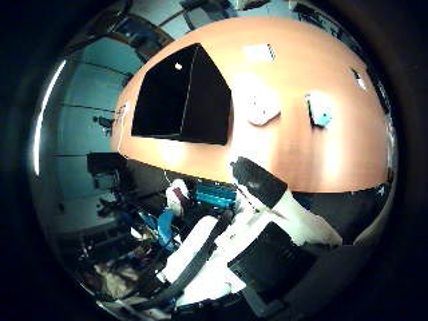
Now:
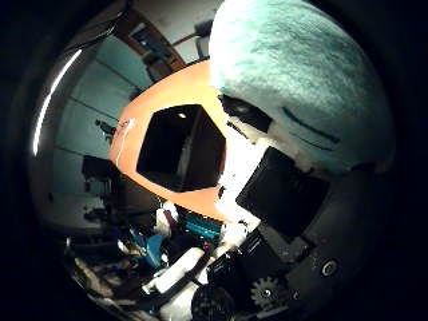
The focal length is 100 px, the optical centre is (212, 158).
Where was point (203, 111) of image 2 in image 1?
[201, 49]
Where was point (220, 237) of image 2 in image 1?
[236, 204]
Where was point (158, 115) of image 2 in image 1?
[151, 75]
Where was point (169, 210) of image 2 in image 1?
[178, 187]
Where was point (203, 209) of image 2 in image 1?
[214, 174]
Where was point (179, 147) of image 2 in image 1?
[180, 109]
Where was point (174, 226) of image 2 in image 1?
[185, 203]
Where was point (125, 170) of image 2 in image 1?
[128, 153]
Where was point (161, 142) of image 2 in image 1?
[157, 102]
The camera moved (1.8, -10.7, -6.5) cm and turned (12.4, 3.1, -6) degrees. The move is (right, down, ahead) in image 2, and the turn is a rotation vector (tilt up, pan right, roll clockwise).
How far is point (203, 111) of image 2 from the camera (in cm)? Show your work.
In image 1: (201, 49)
Lens distortion: too large to triangulate
Depth ≈ 30.5 cm
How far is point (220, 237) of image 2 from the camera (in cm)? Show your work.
In image 1: (236, 204)
Lens distortion: too large to triangulate
Depth ≈ 46.4 cm
